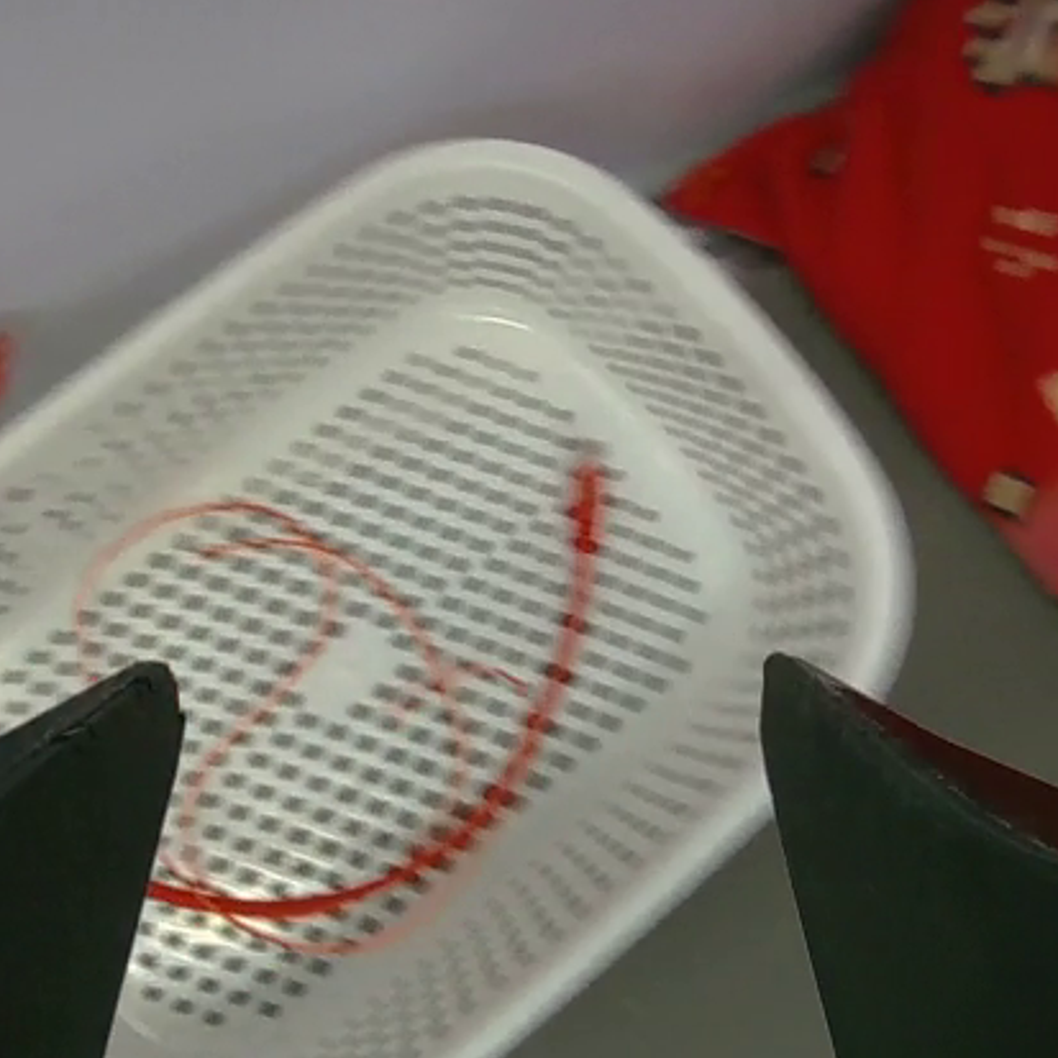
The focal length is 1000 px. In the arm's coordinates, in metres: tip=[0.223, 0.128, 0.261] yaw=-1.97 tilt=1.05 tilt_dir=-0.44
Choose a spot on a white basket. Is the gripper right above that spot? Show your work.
White basket: pixel (831, 490)
Spot straight below the gripper: (424, 716)
Error right in the image ≈ 0.131 m
Error up in the image ≈ 0.072 m
Image right, in the arm's axes = (cos(yaw), sin(yaw)) = (cos(-1.97), sin(-1.97)) = (-0.389, -0.921)
Image up, in the arm's axes = (-sin(yaw), cos(yaw)) = (0.921, -0.389)
Move = error right × image right + error up × image up = 0.131 × (-0.389, -0.921) + 0.072 × (0.921, -0.389) = (0.015, -0.149) m
Goal = tip + move = (0.223, 0.128) + (0.015, -0.149) = (0.238, -0.021) m
Distance to move = √(0.015² + (-0.149)²) = 0.150 m
Lined up (within 0.02 m)? 0.150 ≥ 0.02, so no
